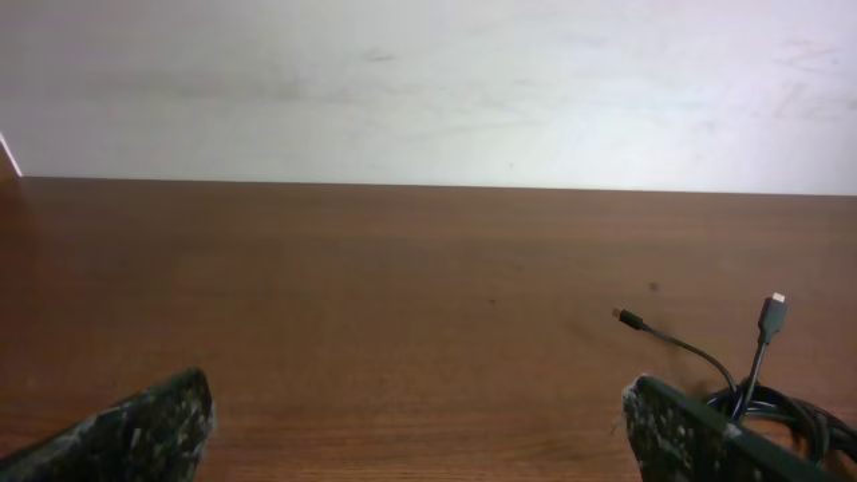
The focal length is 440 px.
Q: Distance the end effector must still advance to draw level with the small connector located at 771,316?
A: ~17.7 cm
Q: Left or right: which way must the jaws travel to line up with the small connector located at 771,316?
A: right
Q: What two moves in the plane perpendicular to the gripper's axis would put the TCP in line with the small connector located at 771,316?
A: 23.9 cm to the right; 10.7 cm down
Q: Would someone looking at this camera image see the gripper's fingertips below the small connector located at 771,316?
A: yes
